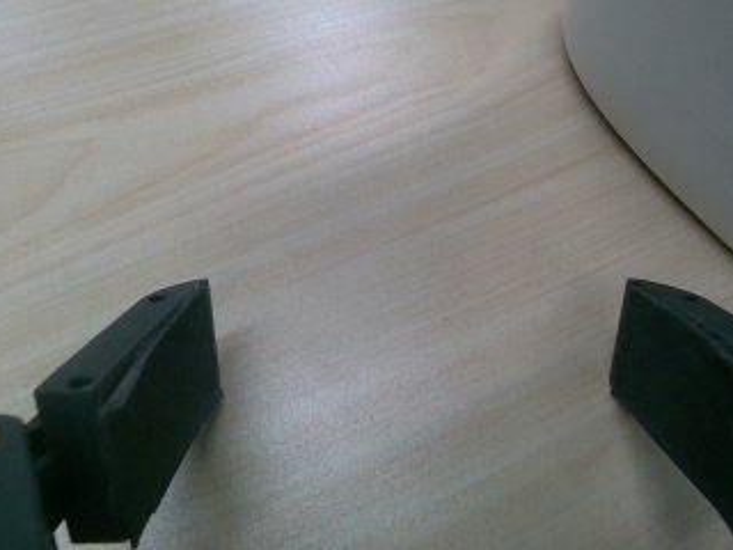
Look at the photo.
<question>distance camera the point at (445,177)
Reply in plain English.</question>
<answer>In camera coordinates, the point at (445,177) has a depth of 0.133 meters.</answer>
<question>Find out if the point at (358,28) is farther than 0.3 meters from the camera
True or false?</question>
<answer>false</answer>
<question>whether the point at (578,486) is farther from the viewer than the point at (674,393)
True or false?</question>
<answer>true</answer>
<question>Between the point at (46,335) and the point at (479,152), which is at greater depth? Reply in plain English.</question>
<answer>Of the point at (46,335) and the point at (479,152), the camera is farther from the point at (479,152).</answer>
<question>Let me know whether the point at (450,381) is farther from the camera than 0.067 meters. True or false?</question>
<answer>true</answer>
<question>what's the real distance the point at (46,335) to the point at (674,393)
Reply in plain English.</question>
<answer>Taking depth into account, the point at (46,335) and the point at (674,393) are 0.125 meters apart.</answer>
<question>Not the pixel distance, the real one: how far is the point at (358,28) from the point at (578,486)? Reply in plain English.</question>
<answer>The distance separating the point at (358,28) and the point at (578,486) is roughly 0.144 meters.</answer>
